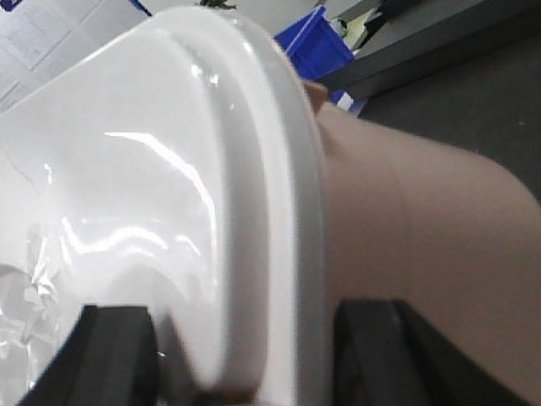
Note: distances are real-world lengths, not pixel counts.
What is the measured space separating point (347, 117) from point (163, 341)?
70 mm

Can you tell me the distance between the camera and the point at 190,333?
111 mm

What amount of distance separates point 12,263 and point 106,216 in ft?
0.208

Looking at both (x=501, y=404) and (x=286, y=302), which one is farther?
(x=286, y=302)

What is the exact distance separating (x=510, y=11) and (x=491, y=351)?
0.773 metres

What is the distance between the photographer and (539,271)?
168 millimetres

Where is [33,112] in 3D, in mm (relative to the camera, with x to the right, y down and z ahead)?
(-77, -30, 194)

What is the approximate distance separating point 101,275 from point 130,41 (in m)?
0.061

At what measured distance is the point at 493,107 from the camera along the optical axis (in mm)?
803

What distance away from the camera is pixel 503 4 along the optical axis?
0.818 m

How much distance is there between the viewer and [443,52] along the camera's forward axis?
35.44 inches

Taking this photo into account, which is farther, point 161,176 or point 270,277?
point 161,176

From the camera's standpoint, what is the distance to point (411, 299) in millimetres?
138

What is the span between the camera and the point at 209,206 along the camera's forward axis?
11.3cm

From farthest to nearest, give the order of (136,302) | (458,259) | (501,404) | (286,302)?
(458,259)
(136,302)
(286,302)
(501,404)

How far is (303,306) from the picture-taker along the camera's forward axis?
10.8 cm

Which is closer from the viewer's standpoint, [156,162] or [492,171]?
[156,162]

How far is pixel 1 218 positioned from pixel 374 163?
132 millimetres

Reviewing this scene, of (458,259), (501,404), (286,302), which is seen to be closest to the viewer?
(501,404)

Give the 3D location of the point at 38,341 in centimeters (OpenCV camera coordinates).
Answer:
(-6.4, 3.8, 16.8)

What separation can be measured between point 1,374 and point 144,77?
4.05 inches

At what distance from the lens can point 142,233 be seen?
13.3cm

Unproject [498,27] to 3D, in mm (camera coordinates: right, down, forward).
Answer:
(308, -239, 844)
